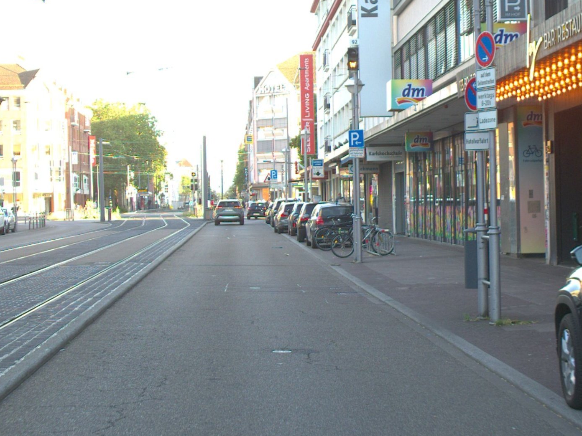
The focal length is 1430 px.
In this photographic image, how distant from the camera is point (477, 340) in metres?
15.4

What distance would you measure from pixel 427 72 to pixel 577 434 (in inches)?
1617

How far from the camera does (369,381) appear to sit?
1205 cm

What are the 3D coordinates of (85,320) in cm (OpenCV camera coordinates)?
(-241, 120, 1680)

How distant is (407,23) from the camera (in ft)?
185

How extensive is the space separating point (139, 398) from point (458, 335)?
5.86m

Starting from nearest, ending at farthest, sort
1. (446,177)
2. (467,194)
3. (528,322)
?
(528,322)
(467,194)
(446,177)

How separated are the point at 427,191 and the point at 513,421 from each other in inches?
1599

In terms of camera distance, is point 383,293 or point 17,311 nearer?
point 17,311

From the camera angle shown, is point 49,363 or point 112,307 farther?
point 112,307

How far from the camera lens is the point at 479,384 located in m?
11.9

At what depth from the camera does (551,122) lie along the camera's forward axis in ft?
107

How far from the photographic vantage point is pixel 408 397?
11.1 m

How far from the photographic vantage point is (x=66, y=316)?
17.6 metres

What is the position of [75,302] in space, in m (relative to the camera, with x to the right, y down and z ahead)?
(-3.01, 1.17, 19.94)

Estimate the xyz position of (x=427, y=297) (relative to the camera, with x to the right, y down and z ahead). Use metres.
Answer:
(2.11, 1.22, 22.19)

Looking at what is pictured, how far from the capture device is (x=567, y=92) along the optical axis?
1077 inches

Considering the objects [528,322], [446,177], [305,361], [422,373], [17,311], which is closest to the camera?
[422,373]

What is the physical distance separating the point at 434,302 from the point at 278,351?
690 cm

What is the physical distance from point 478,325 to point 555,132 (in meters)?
16.5

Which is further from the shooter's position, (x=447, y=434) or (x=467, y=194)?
(x=467, y=194)

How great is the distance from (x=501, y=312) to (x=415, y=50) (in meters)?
38.5

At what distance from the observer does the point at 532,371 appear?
41.3ft
